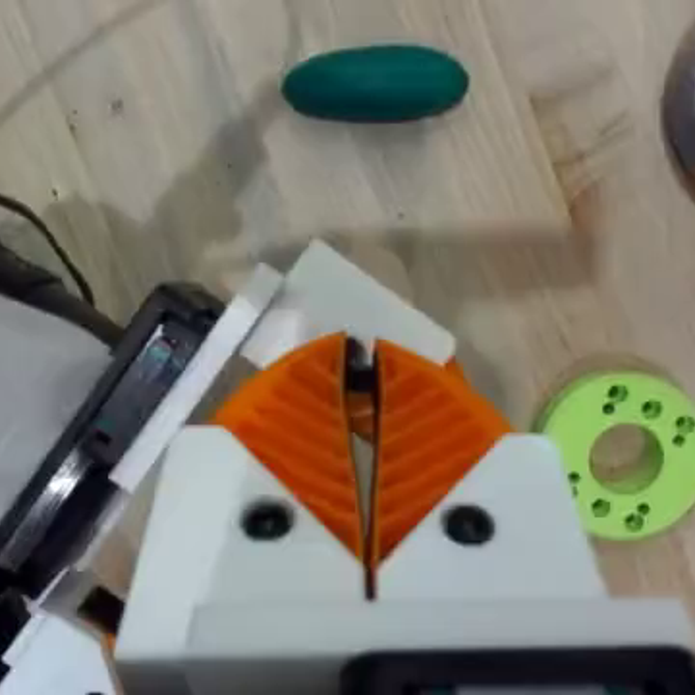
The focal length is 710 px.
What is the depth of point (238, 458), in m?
0.136
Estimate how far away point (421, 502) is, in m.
0.125
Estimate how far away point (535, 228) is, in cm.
36.7
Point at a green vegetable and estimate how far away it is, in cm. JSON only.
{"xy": [375, 85], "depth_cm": 33.4}
